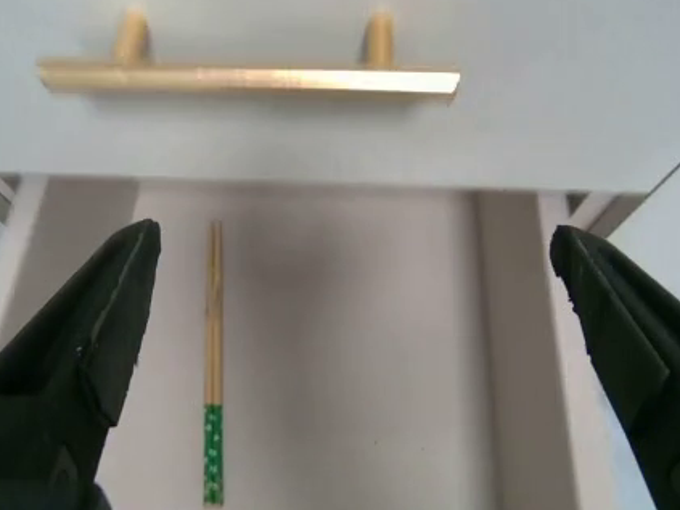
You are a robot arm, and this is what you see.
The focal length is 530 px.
[INFO] the surface at (x=357, y=90)/the surface at (x=188, y=245) farther from lens: surface at (x=188, y=245)
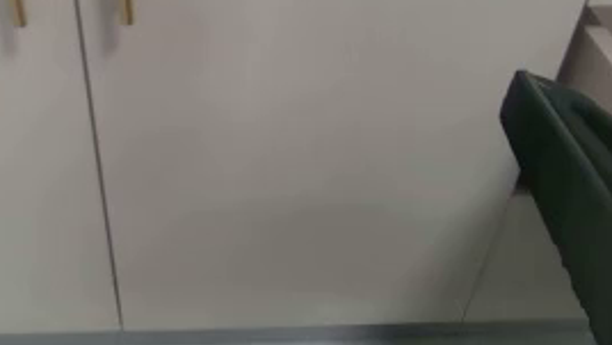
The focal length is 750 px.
[INFO] the surface at (x=352, y=300)/the surface at (x=334, y=133) farther from lens: surface at (x=352, y=300)
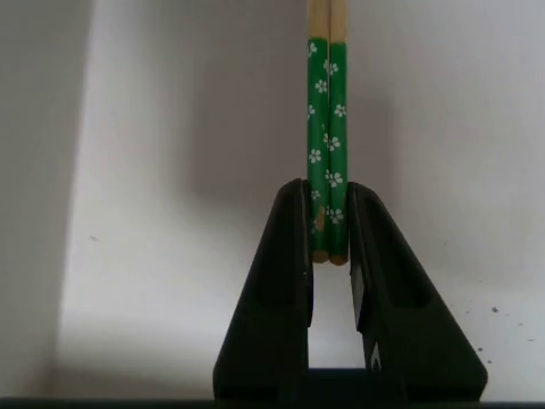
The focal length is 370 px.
[INFO] the surface at (x=82, y=331)/the surface at (x=477, y=233) farther from lens: surface at (x=82, y=331)
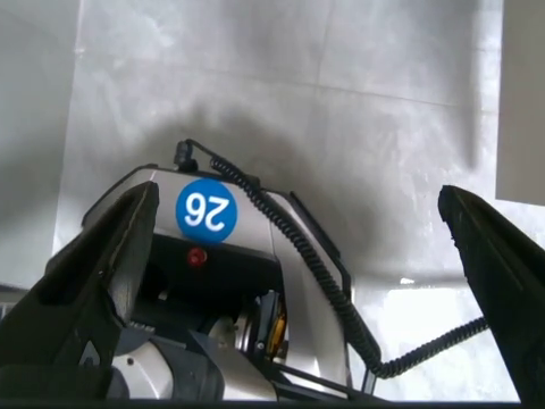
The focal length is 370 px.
[INFO] the surface at (x=44, y=64)/the surface at (x=237, y=218) farther from lens: surface at (x=44, y=64)
